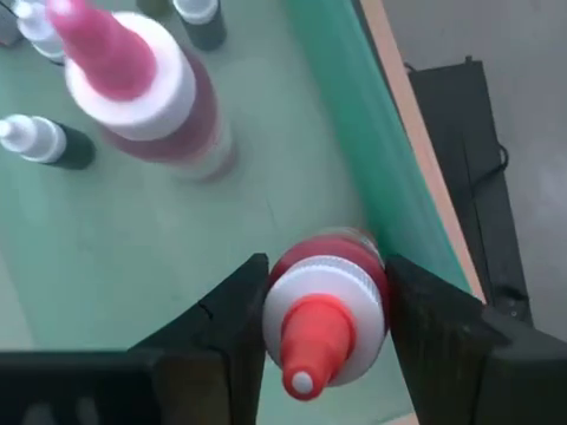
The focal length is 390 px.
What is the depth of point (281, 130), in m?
0.18
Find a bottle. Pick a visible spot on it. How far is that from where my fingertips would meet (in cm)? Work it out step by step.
Where the fingertips would meet: at (318, 277), depth ≈ 10.9 cm
Bottle: at (326, 300), depth ≈ 7.9 cm
Forward = object depth - fingertip depth = 7.9 - 10.9 = -3.0 cm
Right of the fingertips ≈ -0.1 cm
Down from the fingertips ≈ 0.0 cm
Total distance = √(forward² + right² + down²) = √((-3.0)² + (-0.1)² + 0.0²) = 3.0 cm
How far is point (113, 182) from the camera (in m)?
0.18
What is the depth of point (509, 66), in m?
1.05
